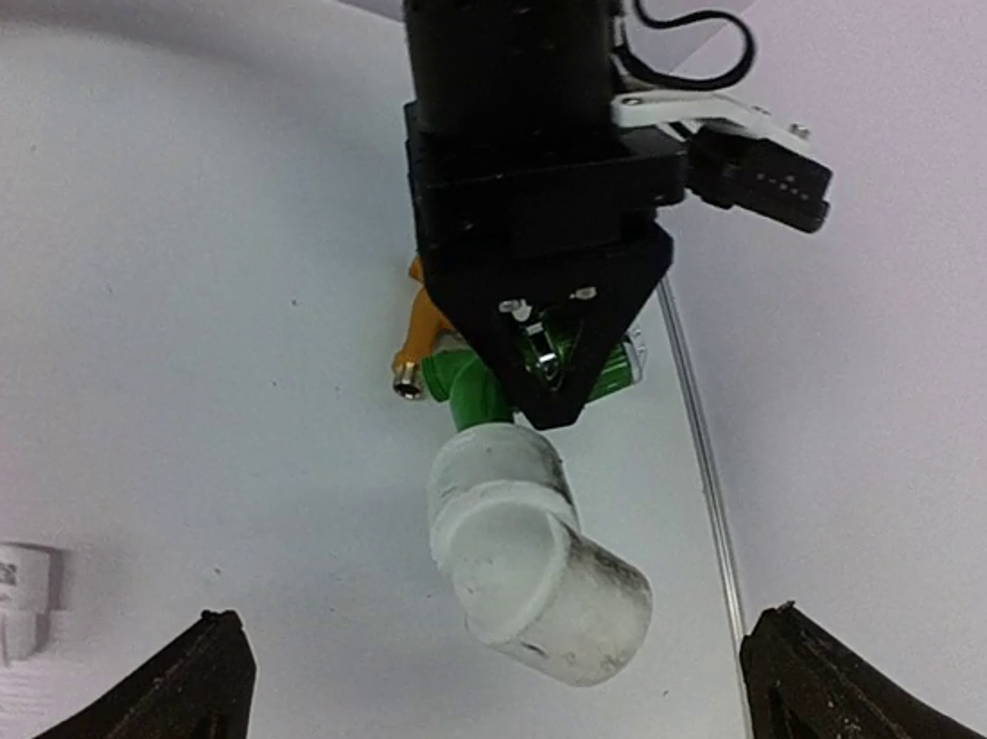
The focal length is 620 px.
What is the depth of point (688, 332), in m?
0.642
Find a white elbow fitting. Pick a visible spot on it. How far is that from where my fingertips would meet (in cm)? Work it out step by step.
Where the fingertips would meet: at (511, 652), depth ≈ 9.4 cm
White elbow fitting: at (550, 598), depth ≈ 12.6 cm
Ahead = object depth - fingertip depth = 12.6 - 9.4 = 3.2 cm
Right of the fingertips ≈ 0.9 cm
Down from the fingertips ≈ 0.4 cm
Distance = √(ahead² + right² + down²) = √(3.2² + 0.9² + 0.4²) = 3.3 cm
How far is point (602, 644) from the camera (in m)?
0.130
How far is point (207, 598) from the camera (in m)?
0.280
